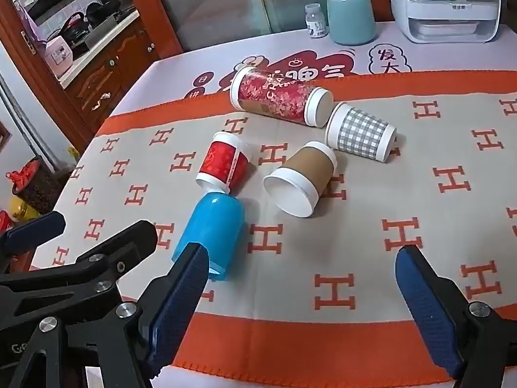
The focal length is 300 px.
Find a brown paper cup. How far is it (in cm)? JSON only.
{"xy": [298, 183], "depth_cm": 35.8}
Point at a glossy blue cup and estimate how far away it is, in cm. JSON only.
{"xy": [216, 220], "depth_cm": 36.0}
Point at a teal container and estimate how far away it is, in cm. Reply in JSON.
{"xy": [349, 7], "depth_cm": 60.2}
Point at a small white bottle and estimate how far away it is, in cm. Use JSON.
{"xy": [314, 16], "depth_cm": 69.5}
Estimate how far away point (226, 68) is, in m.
0.731
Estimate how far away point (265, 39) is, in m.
0.798
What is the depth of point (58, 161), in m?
1.346
